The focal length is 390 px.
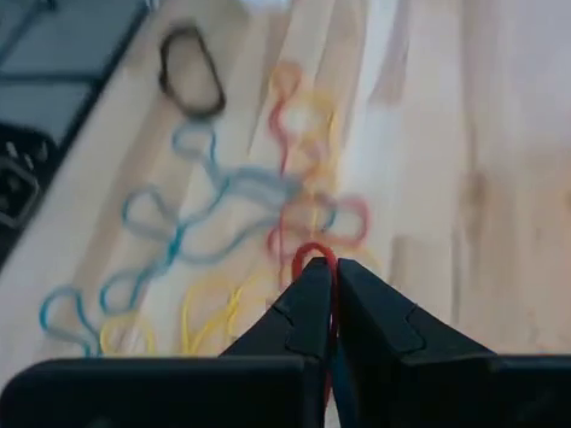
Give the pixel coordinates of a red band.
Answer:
(315, 254)

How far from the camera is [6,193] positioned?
33.8 cm

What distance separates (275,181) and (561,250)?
0.215m

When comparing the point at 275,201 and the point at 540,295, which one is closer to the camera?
the point at 540,295

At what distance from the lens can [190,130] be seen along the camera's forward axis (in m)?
0.380

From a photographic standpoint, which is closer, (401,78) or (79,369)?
(79,369)

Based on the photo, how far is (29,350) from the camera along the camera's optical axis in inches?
11.78

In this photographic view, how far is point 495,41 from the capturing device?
363 millimetres

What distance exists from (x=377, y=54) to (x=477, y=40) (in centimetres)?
9.6

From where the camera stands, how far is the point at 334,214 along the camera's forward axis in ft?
1.004

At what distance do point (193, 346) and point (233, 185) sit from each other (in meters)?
0.134

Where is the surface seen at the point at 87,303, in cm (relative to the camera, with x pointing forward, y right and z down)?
(30.9, -15.2, 6.9)

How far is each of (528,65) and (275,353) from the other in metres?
0.389

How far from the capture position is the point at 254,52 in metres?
0.420

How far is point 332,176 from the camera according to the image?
1.059ft

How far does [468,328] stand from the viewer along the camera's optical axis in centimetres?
24.6

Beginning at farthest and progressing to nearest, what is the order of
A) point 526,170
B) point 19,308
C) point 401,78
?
point 401,78 > point 19,308 > point 526,170

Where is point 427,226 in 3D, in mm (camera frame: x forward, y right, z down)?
(286, 105, 9)
